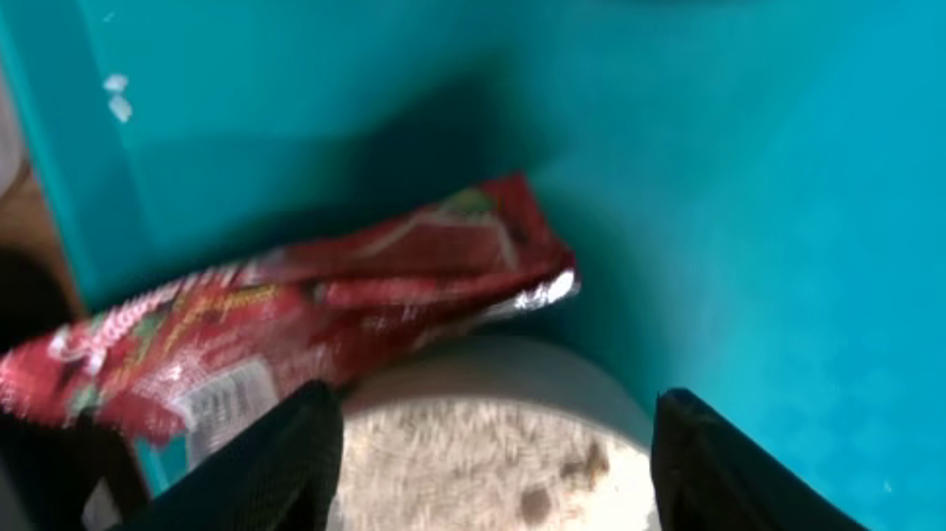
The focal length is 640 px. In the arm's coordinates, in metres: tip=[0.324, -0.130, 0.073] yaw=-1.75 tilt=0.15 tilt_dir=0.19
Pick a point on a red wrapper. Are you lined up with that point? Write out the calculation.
Red wrapper: at (182, 362)
Spot straight below the gripper: (508, 271)
Offset right in the image ~ -0.075 m
Offset up in the image ~ -0.023 m
Image right, in the arm's axes = (cos(yaw), sin(yaw)) = (cos(-1.75), sin(-1.75)) = (-0.178, -0.984)
Image up, in the arm's axes = (-sin(yaw), cos(yaw)) = (0.984, -0.178)
Move = offset right * image right + offset up * image up = -0.075 * (-0.178, -0.984) + (-0.023) * (0.984, -0.178) = (-0.009, 0.078) m
Goal = tip + move = (0.324, -0.130) + (-0.009, 0.078) = (0.315, -0.052) m
Length of the move = sqrt((-0.009)**2 + 0.078**2) = 0.079 m
Lined up (within 0.02 m)? 0.079 >= 0.02, so no
